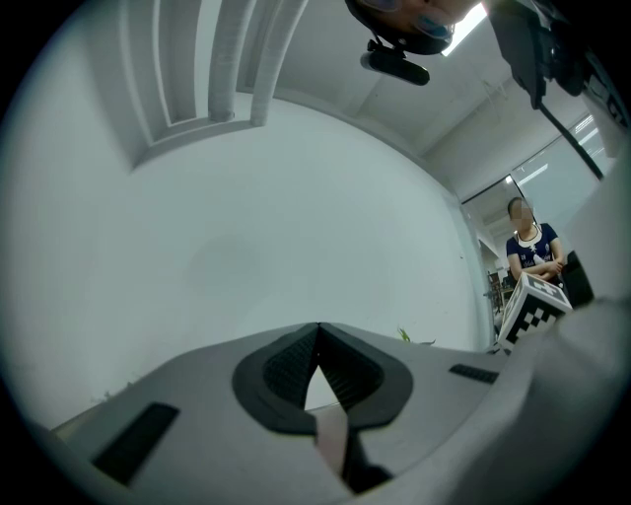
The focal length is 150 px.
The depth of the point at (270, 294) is 16.1in.
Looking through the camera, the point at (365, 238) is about 24.3in away.
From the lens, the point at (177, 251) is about 13.7in away.
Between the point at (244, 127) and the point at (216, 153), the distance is 10.8in.
